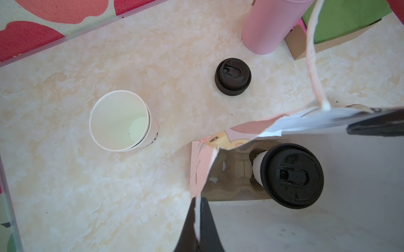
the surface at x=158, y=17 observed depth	15.5 inches
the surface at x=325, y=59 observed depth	15.3 inches
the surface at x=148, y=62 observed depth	14.5 inches
